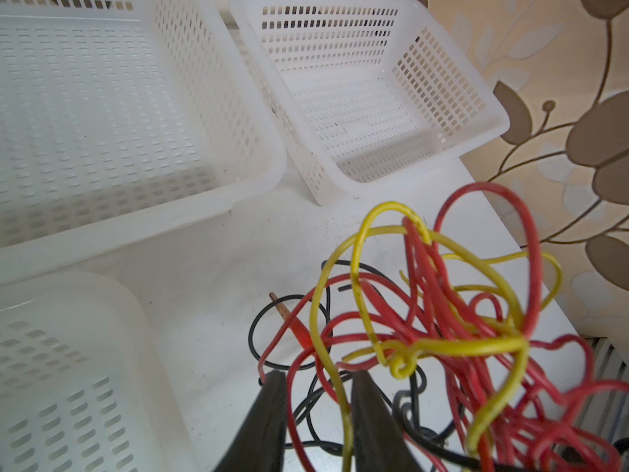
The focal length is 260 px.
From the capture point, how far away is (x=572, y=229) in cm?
44.4

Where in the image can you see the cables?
(453, 319)

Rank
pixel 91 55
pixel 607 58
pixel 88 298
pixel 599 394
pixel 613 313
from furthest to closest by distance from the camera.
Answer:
pixel 613 313, pixel 599 394, pixel 607 58, pixel 91 55, pixel 88 298

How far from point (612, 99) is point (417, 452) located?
0.513 metres

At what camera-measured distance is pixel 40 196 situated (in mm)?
240

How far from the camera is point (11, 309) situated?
134 millimetres

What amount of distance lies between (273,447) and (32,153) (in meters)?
0.335

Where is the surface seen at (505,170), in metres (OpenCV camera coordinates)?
(0.370, -0.120, 0.498)

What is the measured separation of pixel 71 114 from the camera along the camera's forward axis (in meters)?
0.275

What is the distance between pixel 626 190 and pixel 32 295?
26.00 inches

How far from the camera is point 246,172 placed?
25.6 centimetres

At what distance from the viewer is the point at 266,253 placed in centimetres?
29.8

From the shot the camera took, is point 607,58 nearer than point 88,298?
No

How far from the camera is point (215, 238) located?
0.284 m

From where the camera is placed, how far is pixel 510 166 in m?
0.490

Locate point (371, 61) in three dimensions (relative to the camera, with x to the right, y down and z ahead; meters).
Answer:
(0.103, -0.292, 0.467)

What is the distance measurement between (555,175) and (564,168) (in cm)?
1.6

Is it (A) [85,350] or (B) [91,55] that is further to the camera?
(B) [91,55]
